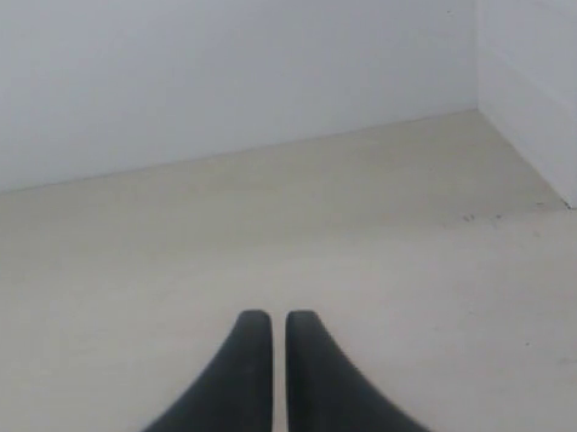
**Question:** Tell me whether the organizer at [575, 73] is closer to the camera than the surface at [524, 179].
**Answer:** yes

**Question:** Camera-to-surface at [304, 97] range?
**Answer:** about 573 millimetres

**Question:** please estimate depth for the surface at [418, 12]
**Answer:** about 535 millimetres

**Question:** The surface at [427, 197] closer than the surface at [529, 329]?
**Answer:** no

**Question:** Distance of the surface at [447, 171] from the lens?
**Answer:** about 505 millimetres

**Question:** The surface at [188, 312] closer than 900 millimetres to the lens?
**Answer:** yes

